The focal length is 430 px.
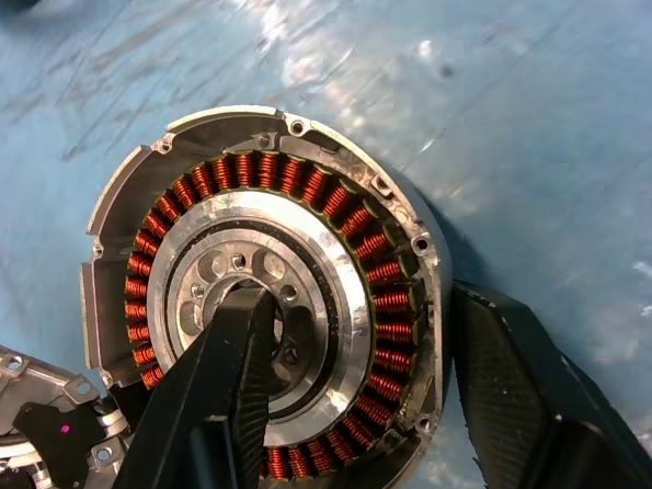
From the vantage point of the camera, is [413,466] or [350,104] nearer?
[413,466]

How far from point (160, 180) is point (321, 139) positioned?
0.162 ft

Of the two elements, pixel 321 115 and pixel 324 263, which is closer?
pixel 324 263

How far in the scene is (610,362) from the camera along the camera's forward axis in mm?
93

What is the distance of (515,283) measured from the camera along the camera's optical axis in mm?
99

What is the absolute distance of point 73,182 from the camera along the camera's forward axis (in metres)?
0.157

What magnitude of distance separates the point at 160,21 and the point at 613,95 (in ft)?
0.419

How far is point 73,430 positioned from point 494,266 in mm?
115

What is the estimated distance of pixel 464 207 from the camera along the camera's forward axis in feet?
0.338

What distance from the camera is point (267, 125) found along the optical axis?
10.5 centimetres

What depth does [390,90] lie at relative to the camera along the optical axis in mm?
110

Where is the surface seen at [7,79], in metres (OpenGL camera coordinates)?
(-0.124, 0.064, -0.167)

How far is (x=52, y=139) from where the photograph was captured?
0.525 feet

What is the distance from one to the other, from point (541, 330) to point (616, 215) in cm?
3.4

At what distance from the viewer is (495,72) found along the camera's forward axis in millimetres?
99

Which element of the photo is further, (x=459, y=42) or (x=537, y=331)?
(x=459, y=42)

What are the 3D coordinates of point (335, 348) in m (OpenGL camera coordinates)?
(0.002, -0.023, -0.098)

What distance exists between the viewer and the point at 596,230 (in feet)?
0.305

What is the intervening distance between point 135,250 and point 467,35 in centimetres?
10.5

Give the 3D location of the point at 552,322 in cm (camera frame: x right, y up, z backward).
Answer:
(5.1, -1.8, -9.7)

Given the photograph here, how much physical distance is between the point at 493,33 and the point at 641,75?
0.031m
